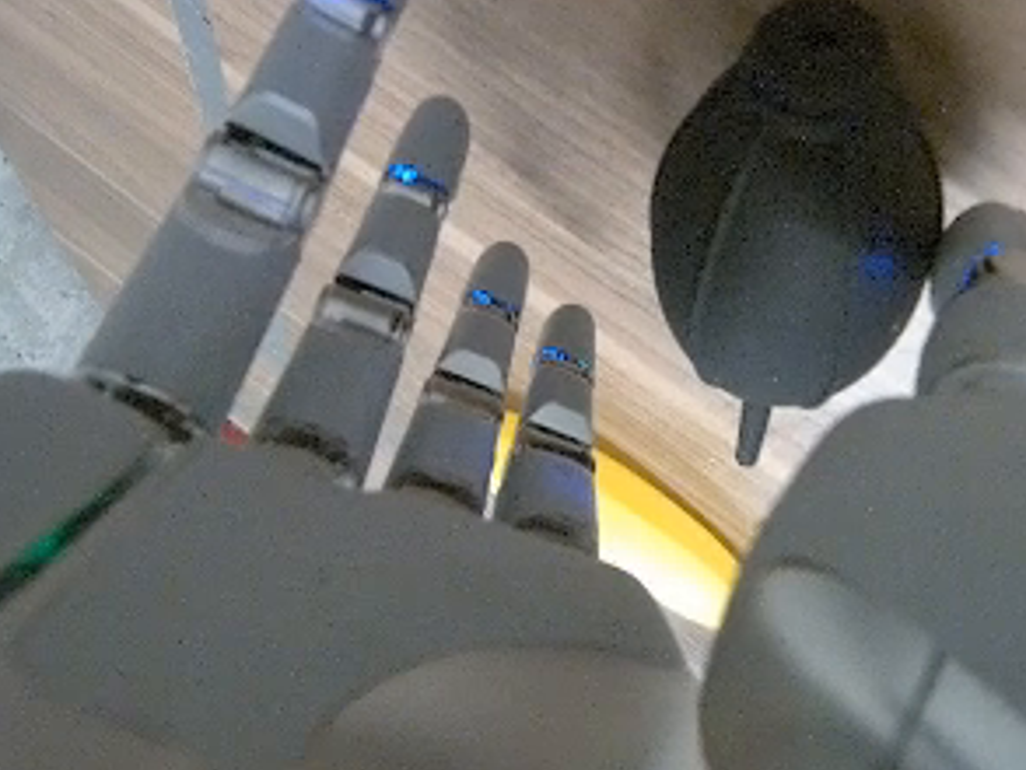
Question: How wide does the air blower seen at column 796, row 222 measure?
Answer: 5.0 cm

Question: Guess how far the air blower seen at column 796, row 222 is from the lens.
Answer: 12.0 cm

